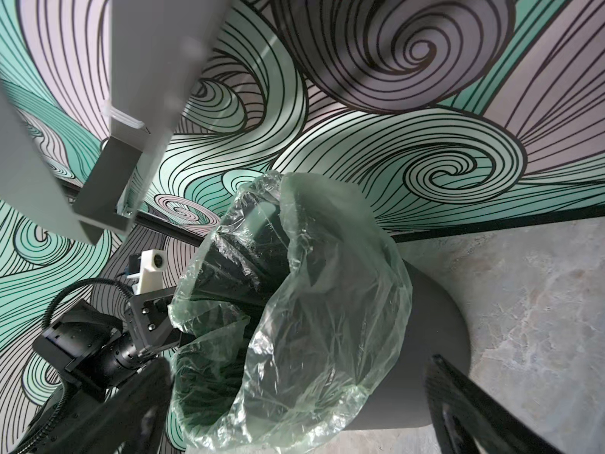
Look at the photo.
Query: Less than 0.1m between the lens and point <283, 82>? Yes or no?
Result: No
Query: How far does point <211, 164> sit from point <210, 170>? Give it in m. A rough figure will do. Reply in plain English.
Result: My estimate is 0.02m.
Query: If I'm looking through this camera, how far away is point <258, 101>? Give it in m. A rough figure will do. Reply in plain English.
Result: That's 0.27m.
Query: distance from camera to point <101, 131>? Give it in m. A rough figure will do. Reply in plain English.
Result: Point <101, 131> sits about 0.38m away.
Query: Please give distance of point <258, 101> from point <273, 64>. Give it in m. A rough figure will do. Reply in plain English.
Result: I get 0.05m.
